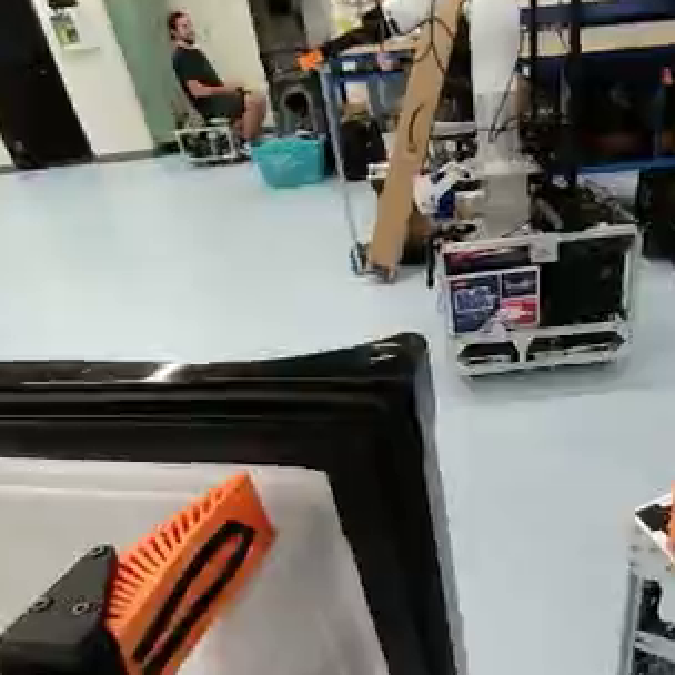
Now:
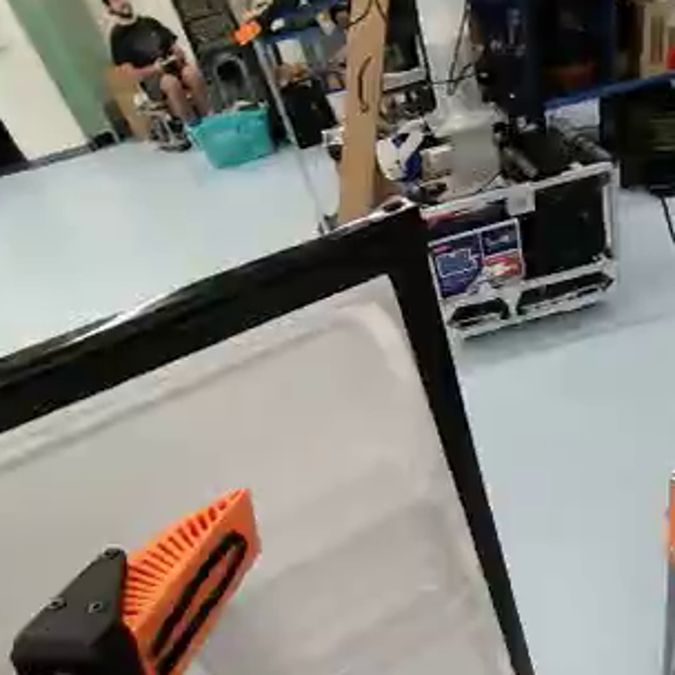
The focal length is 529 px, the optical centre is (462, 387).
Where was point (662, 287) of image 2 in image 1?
[673, 355]
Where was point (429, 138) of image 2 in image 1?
[465, 182]
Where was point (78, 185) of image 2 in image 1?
[137, 184]
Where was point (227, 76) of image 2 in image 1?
[295, 107]
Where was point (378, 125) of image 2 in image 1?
[424, 166]
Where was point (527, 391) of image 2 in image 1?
[523, 436]
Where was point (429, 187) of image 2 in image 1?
[458, 226]
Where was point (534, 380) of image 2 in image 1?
[532, 427]
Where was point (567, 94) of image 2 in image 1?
[607, 162]
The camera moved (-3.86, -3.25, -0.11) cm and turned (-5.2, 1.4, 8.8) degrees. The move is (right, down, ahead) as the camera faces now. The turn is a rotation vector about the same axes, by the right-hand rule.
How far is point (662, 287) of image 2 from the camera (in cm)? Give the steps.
Same point in image 1: (673, 355)
Lens distortion: small
With the camera's turn undone = (673, 355) rotated by (5.2, -1.4, -8.8) degrees = (650, 276)
Shift in x = 650 − 662 = -12 px
Pixels from centre = 650 − 462 = 188 px
Depth = (focal length × move right − pixels from centre × move ahead) ÷ shift = (529 × (-3.86) − 188 × (-0.11)) ÷ (-12) = (-2041.94 − (-20.68)) ÷ (-12) = -2021.26 ÷ (-12) = 168.4 cm
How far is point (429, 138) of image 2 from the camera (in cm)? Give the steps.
Same point in image 1: (465, 182)
Lens distortion: small
With the camera's turn undone = (465, 182) rotated by (5.2, -1.4, -8.8) degrees = (415, 128)
Shift in x = 415 − 429 = -14 px
Pixels from centre = 415 − 462 = -47 px
Depth = (focal length × move right − pixels from centre × move ahead) ÷ shift = (529 × (-3.86) − (-47) × (-0.11)) ÷ (-14) = (-2041.94 − 5.17) ÷ (-14) = -2047.11 ÷ (-14) = 146.2 cm
